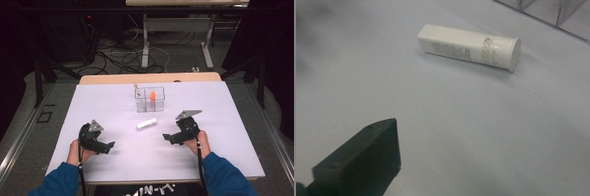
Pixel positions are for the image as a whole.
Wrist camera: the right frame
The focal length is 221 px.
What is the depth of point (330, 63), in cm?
22.2
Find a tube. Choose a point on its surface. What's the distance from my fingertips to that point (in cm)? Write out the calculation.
Where the fingertips would meet: pixel (493, 127), depth ≈ 11.2 cm
Tube: pixel (469, 47), depth ≈ 17.9 cm
Forward = object depth − fingertip depth = 17.9 − 11.2 = 6.7 cm
Right of the fingertips ≈ -1.4 cm
Down from the fingertips ≈ -6.1 cm
Distance = √(forward² + right² + down²) = √(6.7² + (-1.4)² + (-6.1)²) = 9.2 cm
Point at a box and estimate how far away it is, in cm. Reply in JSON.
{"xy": [571, 12], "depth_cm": 20.1}
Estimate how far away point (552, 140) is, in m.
0.151
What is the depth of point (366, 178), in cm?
7.0
